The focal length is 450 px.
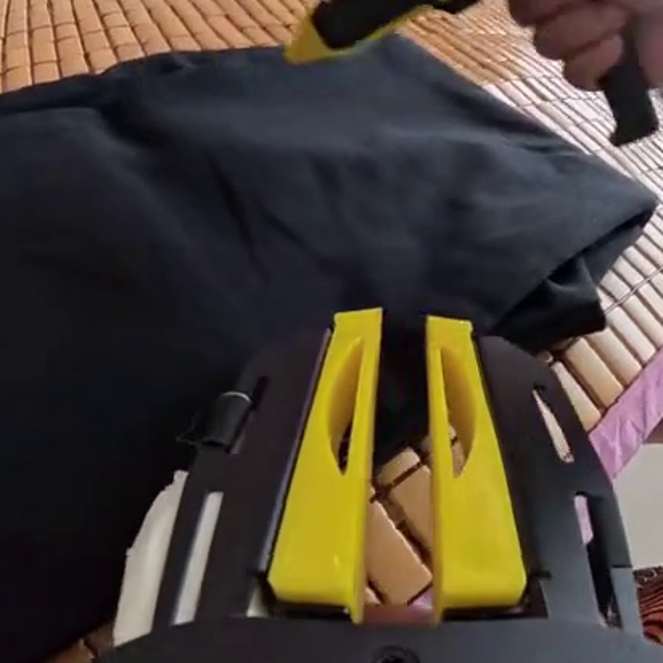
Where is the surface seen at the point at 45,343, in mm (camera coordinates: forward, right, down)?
(164, -115, 6)

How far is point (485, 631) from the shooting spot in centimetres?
4.9

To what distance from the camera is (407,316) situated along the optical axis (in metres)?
0.202

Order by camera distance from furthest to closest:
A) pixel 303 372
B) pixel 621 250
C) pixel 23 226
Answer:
1. pixel 621 250
2. pixel 23 226
3. pixel 303 372

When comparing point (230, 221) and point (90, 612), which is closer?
point (90, 612)

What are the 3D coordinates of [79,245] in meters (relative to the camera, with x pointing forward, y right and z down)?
(0.186, -0.113, -0.036)

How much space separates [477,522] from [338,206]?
18.9 centimetres

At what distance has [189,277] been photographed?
0.627 ft

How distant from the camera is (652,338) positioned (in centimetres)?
23.5

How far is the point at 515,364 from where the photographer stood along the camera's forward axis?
0.098m

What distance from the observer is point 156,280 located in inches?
7.34

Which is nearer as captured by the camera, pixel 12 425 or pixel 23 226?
pixel 12 425

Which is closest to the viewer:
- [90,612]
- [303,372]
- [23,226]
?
[303,372]

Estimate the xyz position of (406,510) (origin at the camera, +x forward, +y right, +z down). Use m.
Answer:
(0.169, 0.028, 0.071)

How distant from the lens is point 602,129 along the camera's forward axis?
37.4cm

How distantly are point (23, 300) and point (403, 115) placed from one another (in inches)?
10.29

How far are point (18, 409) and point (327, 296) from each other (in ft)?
0.445

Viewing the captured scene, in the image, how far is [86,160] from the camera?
8.38 inches

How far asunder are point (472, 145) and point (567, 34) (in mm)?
132

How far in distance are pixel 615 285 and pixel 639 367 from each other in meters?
0.061

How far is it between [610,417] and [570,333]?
54 mm

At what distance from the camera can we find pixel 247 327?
18.5cm

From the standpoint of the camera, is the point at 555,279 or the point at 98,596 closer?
the point at 98,596
